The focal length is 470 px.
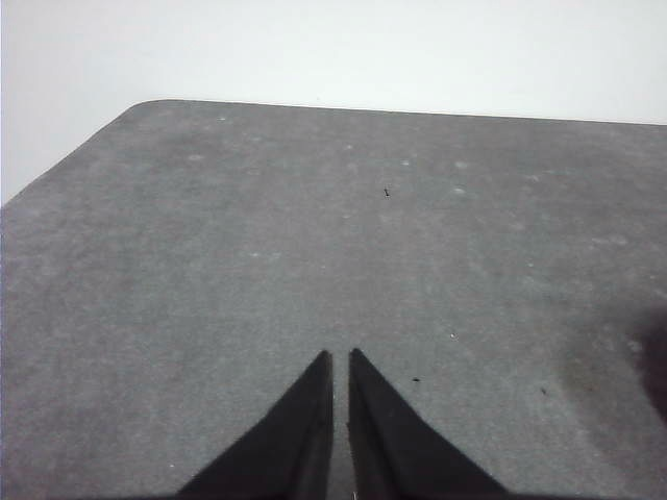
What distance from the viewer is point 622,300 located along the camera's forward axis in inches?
13.67

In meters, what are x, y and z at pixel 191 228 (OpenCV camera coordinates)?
(-0.126, -0.018, 0.399)

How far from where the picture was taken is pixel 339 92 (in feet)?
2.278

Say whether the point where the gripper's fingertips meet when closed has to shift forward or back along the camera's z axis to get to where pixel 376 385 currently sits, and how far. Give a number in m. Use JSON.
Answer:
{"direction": "back", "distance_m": 0.023}

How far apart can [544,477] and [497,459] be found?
0.072 ft

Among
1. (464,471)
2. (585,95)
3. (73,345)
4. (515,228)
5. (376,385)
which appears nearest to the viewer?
(464,471)

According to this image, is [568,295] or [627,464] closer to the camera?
[627,464]

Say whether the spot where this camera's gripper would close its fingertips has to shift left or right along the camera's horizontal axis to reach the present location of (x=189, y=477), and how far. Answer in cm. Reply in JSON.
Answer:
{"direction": "left", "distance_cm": 7.0}

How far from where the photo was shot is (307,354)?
285mm

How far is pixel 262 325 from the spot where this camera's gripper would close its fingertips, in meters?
0.189

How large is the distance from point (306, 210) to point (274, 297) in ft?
0.424

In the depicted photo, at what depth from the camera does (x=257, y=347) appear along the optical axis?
0.288m

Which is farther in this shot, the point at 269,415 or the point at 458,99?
the point at 458,99

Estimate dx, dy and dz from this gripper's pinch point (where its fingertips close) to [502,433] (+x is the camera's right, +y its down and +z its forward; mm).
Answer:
(83, 65, 123)

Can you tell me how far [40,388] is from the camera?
254 mm

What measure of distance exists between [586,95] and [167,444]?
0.726 metres

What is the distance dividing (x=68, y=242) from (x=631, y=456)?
40.0cm

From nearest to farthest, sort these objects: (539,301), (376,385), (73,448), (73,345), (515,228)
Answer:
(376,385) → (73,448) → (73,345) → (539,301) → (515,228)

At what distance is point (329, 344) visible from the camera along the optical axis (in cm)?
29.4

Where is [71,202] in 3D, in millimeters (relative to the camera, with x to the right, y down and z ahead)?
(-243, -43, 428)

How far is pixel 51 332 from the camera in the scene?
29.0cm

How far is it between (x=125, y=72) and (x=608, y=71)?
689mm

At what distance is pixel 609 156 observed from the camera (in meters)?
0.595

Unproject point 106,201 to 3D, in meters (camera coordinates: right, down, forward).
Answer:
(-0.213, -0.045, 0.433)

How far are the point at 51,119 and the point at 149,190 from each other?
378 mm

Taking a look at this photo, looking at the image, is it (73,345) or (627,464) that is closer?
(627,464)

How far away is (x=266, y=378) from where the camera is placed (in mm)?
268
